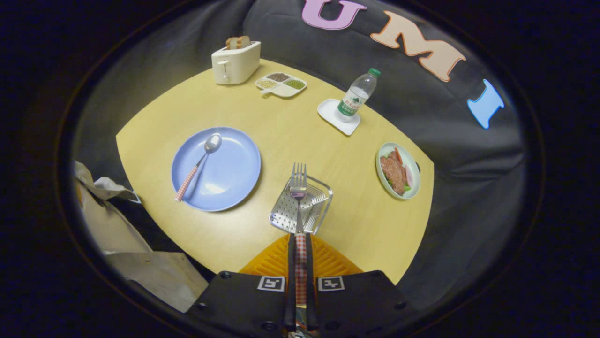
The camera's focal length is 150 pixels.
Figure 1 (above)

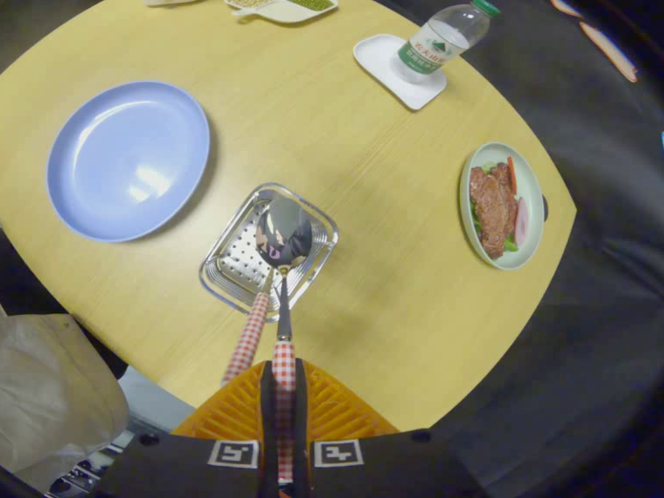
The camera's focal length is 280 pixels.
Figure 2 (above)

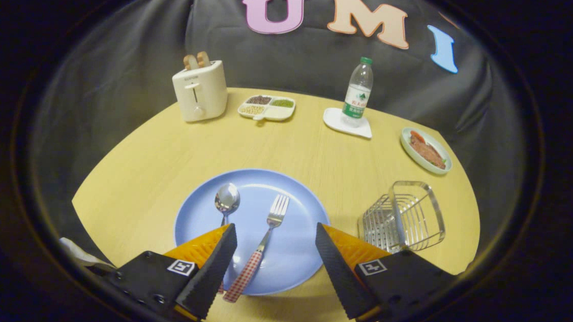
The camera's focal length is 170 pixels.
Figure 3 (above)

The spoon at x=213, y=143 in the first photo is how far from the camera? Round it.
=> The camera is 32 centimetres from the spoon at x=213, y=143 in the first photo.
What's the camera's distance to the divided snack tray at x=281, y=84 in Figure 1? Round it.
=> Roughly 44 centimetres.
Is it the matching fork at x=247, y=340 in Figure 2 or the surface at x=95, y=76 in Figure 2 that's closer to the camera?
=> Going with the matching fork at x=247, y=340 in Figure 2.
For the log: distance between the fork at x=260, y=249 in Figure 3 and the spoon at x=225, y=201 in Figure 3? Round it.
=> I'd say 10 centimetres.
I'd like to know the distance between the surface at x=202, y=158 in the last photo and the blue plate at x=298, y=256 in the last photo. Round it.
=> My estimate is 28 centimetres.
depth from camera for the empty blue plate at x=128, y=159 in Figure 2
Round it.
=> Approximately 25 centimetres.
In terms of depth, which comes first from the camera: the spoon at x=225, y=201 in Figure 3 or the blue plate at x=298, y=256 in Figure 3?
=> The blue plate is nearer.
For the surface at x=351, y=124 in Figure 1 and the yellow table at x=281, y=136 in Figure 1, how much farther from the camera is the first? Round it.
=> The gap is 6 centimetres.
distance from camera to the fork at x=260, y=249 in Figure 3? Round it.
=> Estimated at 19 centimetres.
